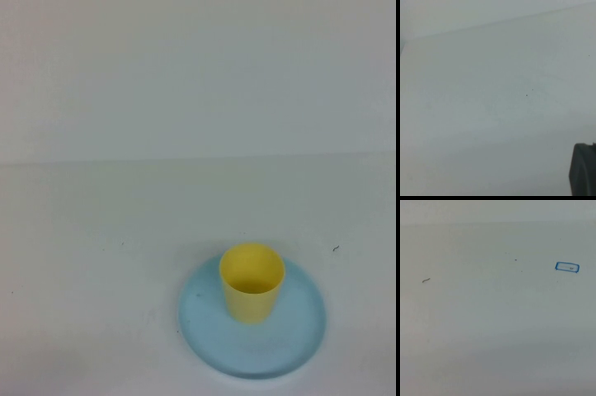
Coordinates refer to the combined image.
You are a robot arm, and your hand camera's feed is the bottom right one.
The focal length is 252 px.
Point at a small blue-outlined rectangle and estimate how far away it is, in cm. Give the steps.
Position in the image: (567, 267)
Endpoints: (556, 265), (578, 268)
Size in the image = sqrt((578 - 556)**2 + (268 - 265)**2) = 22 px
True size ~ 3.8 cm
Distance from the camera = focal length * true size / size in the image = 252 * 3.8 / 22 = 43.5 cm
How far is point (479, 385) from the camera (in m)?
0.268
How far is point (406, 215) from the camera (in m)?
0.506
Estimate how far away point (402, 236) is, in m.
0.485
